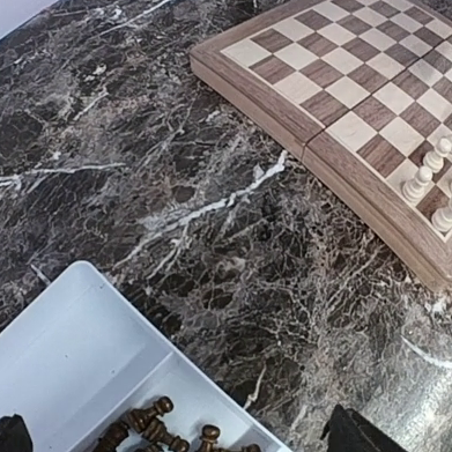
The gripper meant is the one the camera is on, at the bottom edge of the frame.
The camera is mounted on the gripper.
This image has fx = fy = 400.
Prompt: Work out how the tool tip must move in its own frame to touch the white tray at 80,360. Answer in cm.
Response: 6.1 to the left, then 9.0 down, then 12.6 forward

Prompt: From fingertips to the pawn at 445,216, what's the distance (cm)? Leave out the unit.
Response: 23.2

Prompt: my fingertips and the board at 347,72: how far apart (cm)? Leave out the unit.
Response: 32.0

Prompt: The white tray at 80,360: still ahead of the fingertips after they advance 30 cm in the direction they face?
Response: nope

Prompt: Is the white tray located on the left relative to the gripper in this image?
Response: yep

